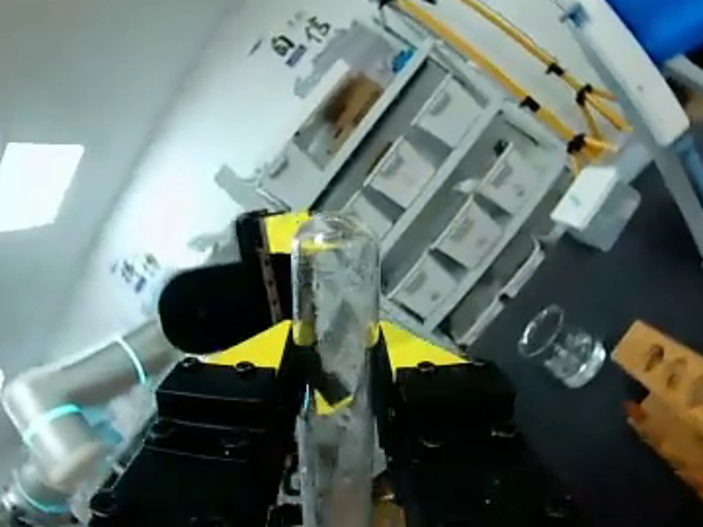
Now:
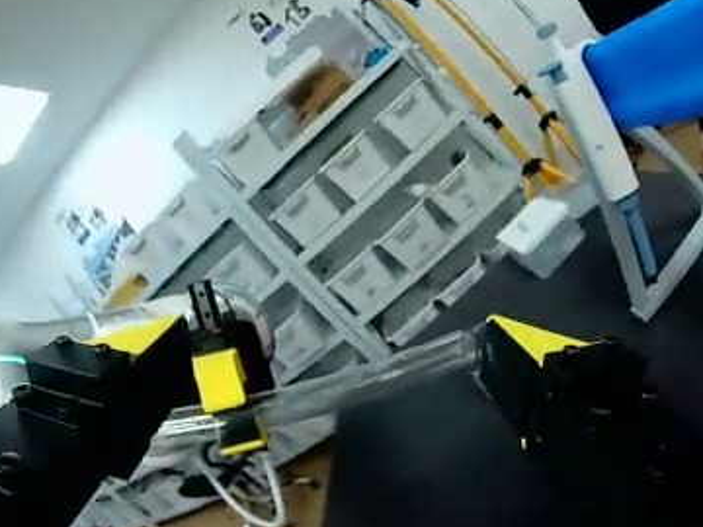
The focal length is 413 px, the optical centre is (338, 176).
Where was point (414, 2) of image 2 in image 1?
[431, 0]
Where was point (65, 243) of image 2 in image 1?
[121, 292]
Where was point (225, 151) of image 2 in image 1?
[267, 178]
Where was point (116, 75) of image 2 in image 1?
[148, 119]
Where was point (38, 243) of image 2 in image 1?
[94, 296]
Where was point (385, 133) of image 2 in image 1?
[424, 135]
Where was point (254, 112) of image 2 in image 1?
[290, 135]
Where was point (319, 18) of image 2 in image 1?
[340, 32]
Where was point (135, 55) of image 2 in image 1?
[164, 97]
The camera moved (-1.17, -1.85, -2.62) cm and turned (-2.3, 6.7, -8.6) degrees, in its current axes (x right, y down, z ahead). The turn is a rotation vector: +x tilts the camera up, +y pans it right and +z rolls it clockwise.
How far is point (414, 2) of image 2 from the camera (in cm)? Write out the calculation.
Match in image 1: (431, 0)
Lens distortion: too large to triangulate
Estimated depth ≈ 212.5 cm
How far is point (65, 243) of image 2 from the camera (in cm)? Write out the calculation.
Match in image 1: (121, 292)
Lens distortion: too large to triangulate
Estimated depth ≈ 262.6 cm
